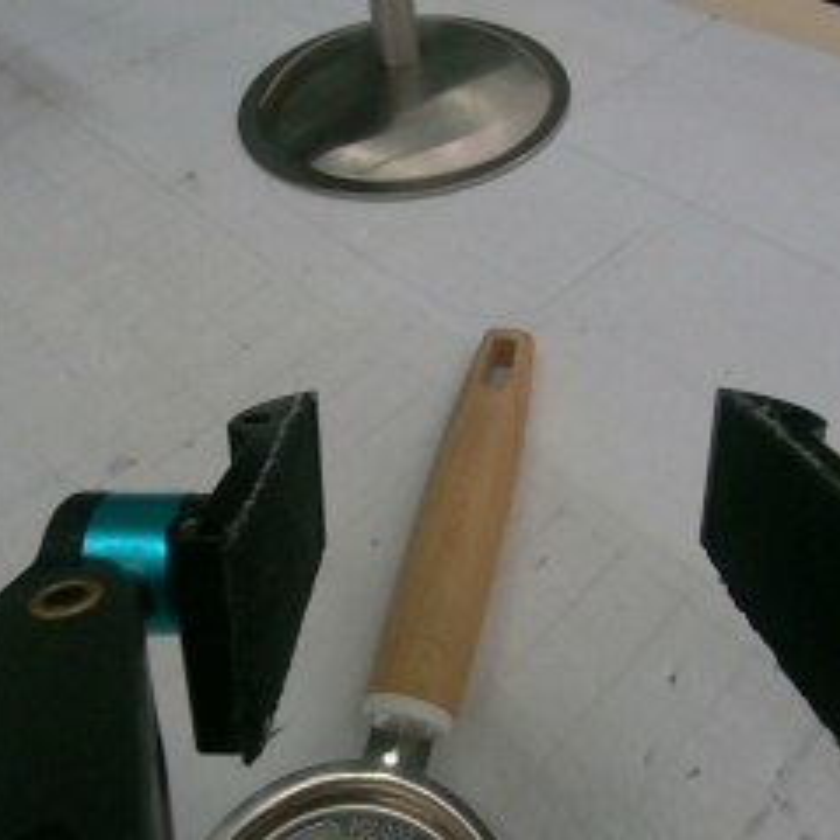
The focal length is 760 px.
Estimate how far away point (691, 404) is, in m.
0.224
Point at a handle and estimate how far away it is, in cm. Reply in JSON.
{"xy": [435, 621], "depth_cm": 17.0}
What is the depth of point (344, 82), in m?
0.340
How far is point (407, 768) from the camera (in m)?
0.160
